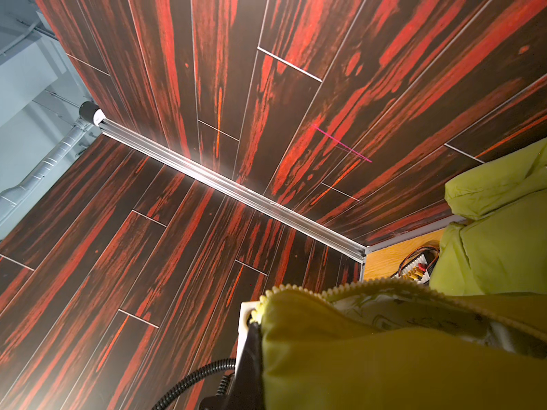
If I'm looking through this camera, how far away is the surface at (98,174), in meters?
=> 0.659 meters
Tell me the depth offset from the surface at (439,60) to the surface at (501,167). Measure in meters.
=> 0.078 meters
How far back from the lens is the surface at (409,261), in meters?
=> 0.554 meters
